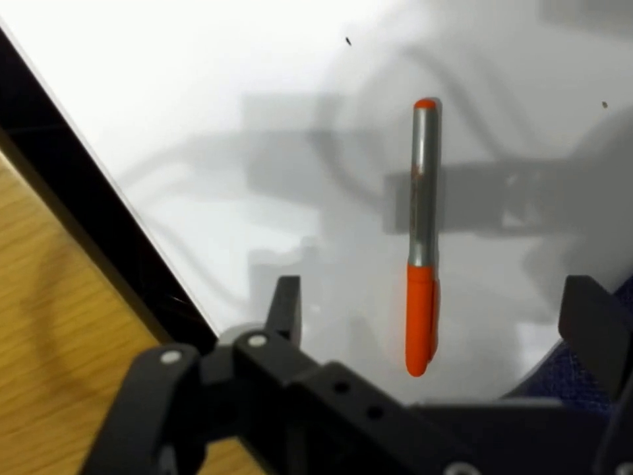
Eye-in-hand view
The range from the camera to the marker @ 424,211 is 8.7 inches.
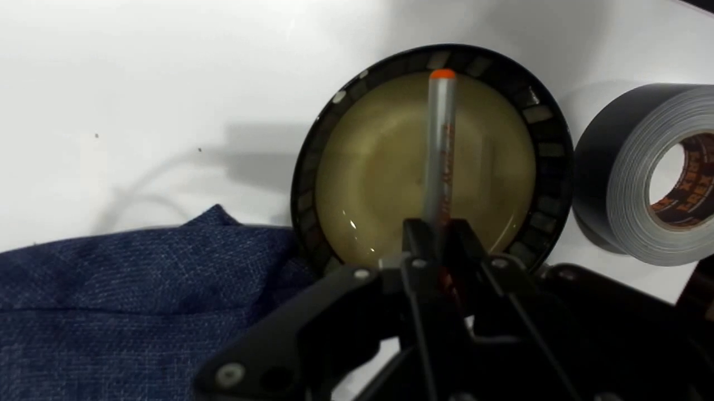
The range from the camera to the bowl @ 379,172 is 12.4 inches.
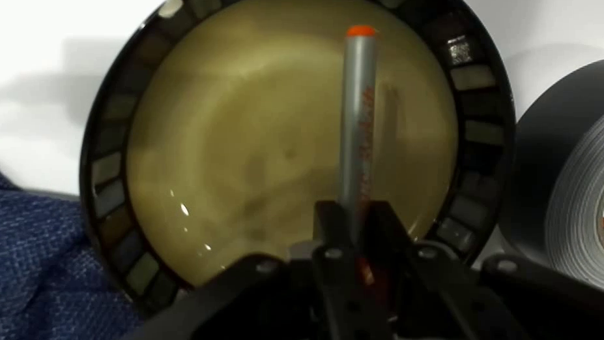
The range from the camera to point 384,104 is 10.1 inches.
